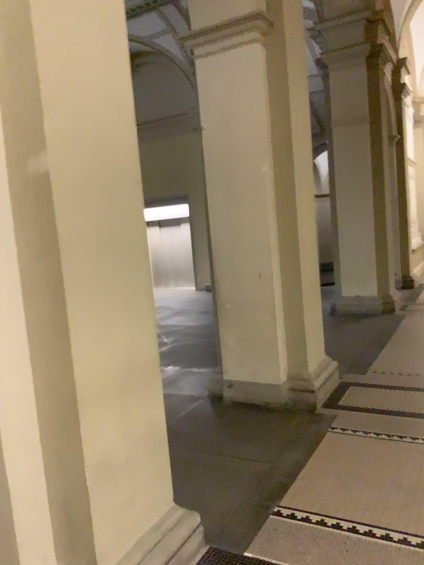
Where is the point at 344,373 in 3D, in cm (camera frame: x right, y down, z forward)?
(131, 92, 473)

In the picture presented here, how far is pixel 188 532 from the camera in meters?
2.26

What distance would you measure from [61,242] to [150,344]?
67 centimetres

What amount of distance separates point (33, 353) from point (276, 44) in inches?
126

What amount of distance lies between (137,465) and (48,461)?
39cm

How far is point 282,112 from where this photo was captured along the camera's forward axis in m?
3.91

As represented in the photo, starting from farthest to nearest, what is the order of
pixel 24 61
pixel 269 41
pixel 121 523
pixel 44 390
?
pixel 269 41, pixel 121 523, pixel 44 390, pixel 24 61

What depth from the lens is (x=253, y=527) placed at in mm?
2449

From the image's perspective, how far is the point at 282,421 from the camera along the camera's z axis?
3811mm

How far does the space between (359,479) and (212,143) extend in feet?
9.15

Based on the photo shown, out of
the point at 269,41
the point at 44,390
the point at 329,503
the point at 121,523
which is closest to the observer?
the point at 44,390

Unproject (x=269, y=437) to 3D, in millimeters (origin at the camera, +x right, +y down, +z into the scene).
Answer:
(421, 1163, 3541)

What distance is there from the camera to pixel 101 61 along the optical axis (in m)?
1.93

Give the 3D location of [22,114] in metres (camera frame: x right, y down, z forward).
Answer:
(-0.68, -0.59, 1.69)

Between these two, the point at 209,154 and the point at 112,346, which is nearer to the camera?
the point at 112,346

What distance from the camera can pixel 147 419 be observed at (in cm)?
214

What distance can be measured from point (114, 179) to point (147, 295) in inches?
21.1

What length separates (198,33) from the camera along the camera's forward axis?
155 inches

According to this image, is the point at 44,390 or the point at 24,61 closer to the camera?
the point at 24,61

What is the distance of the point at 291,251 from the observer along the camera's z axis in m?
4.17

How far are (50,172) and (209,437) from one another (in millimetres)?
2571

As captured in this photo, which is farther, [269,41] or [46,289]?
[269,41]

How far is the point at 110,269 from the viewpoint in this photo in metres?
1.96
